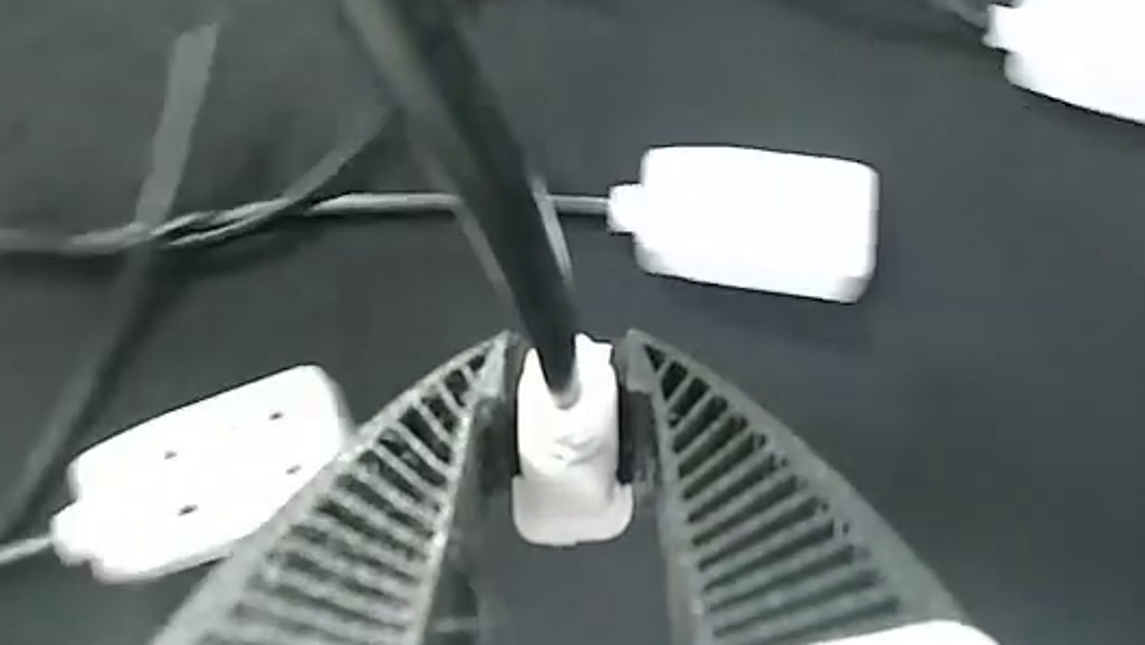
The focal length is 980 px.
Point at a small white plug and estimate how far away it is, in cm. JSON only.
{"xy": [563, 472], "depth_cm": 12.2}
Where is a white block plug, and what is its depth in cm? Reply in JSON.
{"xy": [745, 221], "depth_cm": 22.6}
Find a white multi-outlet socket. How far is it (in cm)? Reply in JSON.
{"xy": [198, 472], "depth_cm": 20.0}
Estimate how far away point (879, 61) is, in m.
0.269
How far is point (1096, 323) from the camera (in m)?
0.245
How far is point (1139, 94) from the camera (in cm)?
26.1
